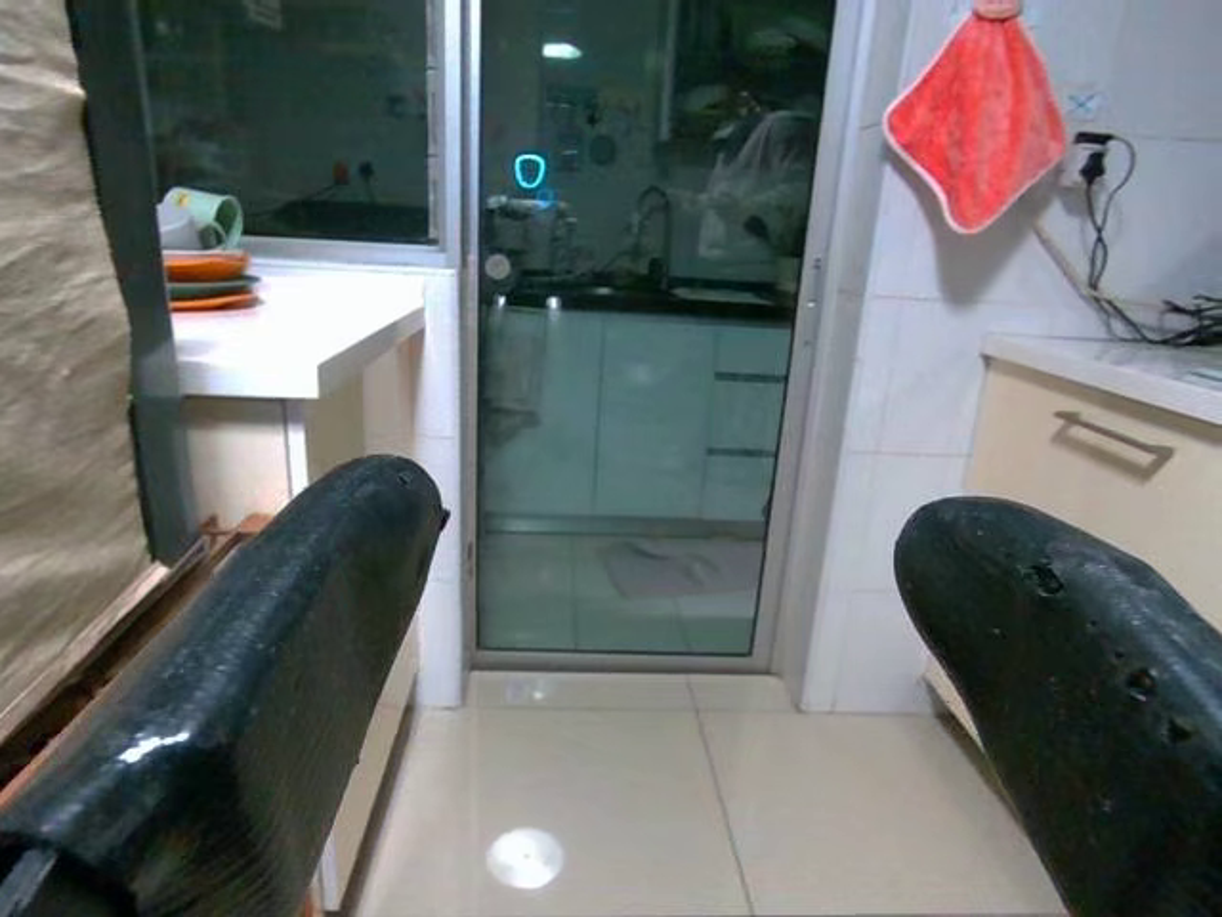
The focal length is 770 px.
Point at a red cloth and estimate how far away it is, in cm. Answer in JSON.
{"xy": [978, 125], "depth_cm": 98.9}
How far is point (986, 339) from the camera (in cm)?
112.7
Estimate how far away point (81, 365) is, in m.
0.471
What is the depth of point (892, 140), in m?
1.034
